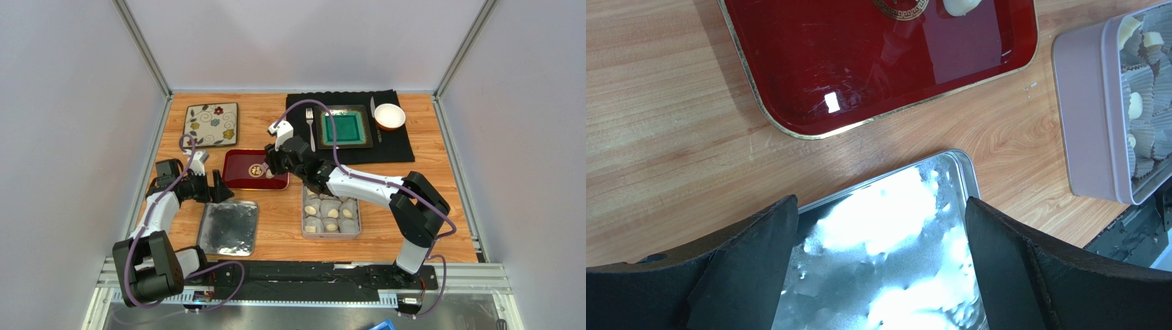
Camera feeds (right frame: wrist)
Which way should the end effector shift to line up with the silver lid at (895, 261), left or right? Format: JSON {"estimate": "right"}
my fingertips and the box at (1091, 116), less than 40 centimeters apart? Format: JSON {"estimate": true}
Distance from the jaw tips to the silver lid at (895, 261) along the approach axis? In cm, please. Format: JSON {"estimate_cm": 0.9}
